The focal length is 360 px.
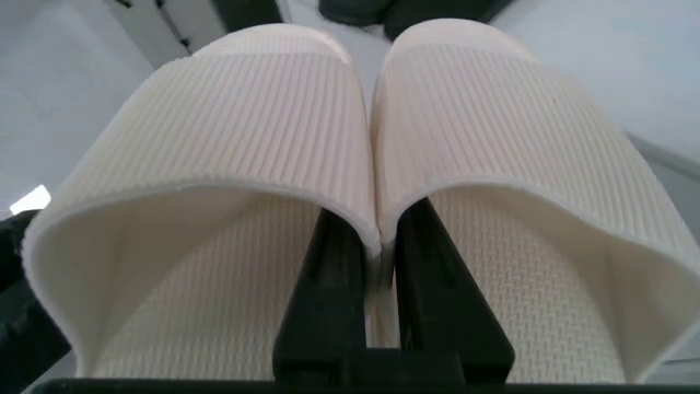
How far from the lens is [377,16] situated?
0.406 metres

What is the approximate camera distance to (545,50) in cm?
34.6
